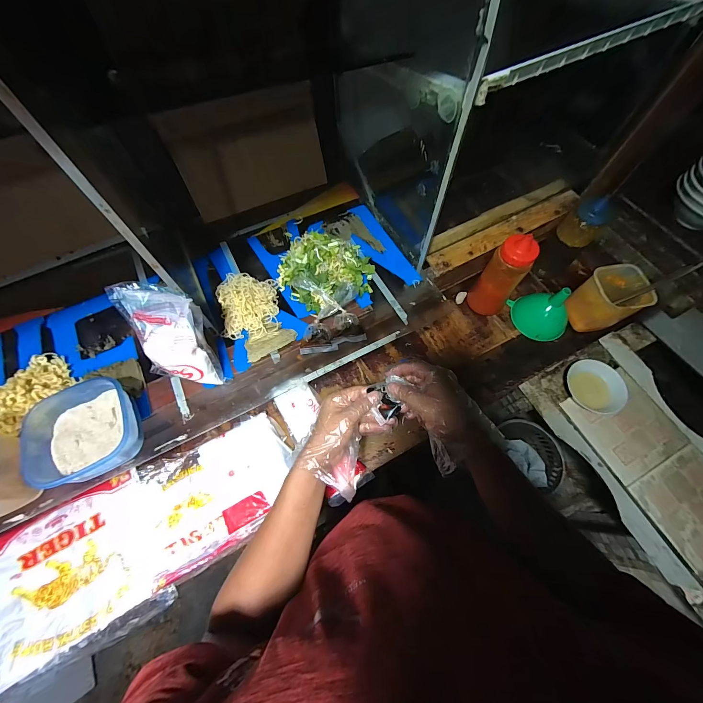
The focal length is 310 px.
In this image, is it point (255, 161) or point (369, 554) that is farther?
point (255, 161)

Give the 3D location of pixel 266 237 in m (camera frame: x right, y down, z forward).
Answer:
(-0.165, -0.222, 0.603)

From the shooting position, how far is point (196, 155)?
54.6cm

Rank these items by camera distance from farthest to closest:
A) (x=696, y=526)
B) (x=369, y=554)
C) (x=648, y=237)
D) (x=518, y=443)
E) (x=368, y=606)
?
(x=518, y=443) → (x=696, y=526) → (x=648, y=237) → (x=369, y=554) → (x=368, y=606)

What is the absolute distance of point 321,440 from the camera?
0.410m

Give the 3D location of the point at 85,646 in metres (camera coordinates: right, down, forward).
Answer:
(-0.383, 0.424, 0.447)

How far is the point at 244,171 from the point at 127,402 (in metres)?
0.462

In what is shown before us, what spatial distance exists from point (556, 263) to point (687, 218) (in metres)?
0.270

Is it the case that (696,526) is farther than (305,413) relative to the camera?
Yes

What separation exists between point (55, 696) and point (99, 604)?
945mm

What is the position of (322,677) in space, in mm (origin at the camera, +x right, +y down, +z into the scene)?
(-17, 192, 183)

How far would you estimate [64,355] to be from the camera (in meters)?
0.495

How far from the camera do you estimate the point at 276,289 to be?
543 millimetres

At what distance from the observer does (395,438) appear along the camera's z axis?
57.6cm

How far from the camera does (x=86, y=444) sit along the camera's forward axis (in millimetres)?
420

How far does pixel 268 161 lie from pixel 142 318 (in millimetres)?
401

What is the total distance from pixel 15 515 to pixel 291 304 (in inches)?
17.82

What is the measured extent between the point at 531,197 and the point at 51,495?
0.943 meters

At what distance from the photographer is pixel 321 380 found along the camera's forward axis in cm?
61.9

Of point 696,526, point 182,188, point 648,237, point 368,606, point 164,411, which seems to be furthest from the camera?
point 696,526

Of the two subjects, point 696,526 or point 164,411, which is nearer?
point 164,411

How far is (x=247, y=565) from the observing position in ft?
1.179

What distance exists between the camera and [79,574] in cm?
48.2
